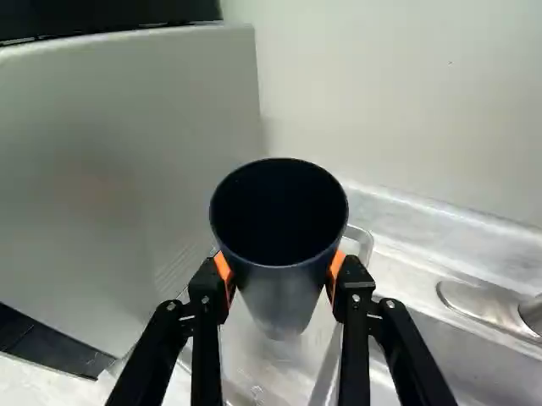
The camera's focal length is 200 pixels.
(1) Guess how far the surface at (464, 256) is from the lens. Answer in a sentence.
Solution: It's roughly 13.9 in from the lens.
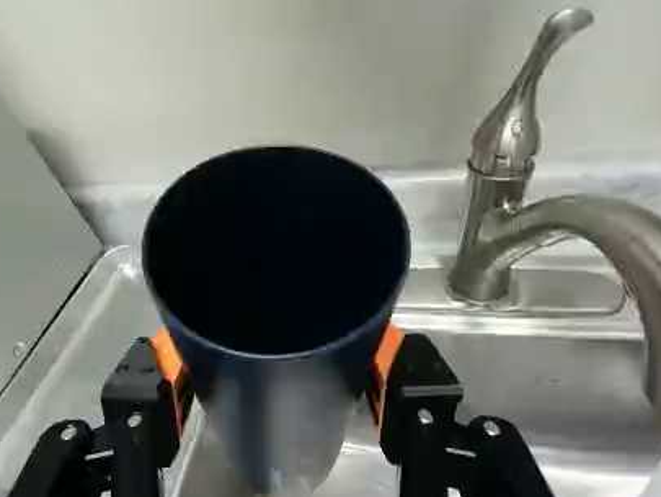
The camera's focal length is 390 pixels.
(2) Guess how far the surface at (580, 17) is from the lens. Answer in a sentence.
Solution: It's roughly 9.4 in from the lens.
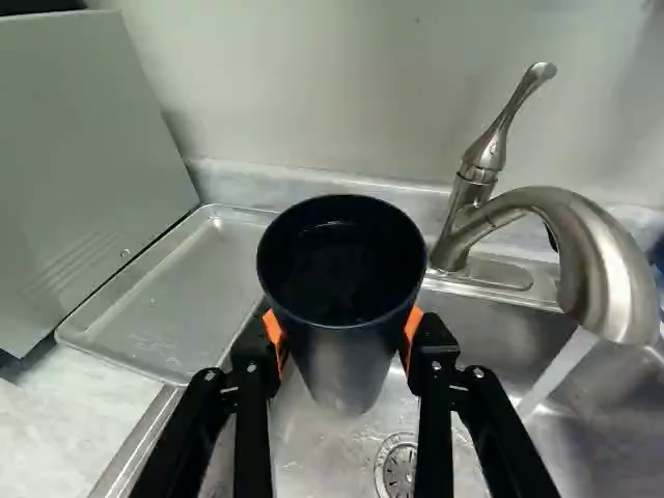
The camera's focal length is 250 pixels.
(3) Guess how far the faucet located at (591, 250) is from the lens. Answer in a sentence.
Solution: It's roughly 5.9 in from the lens.
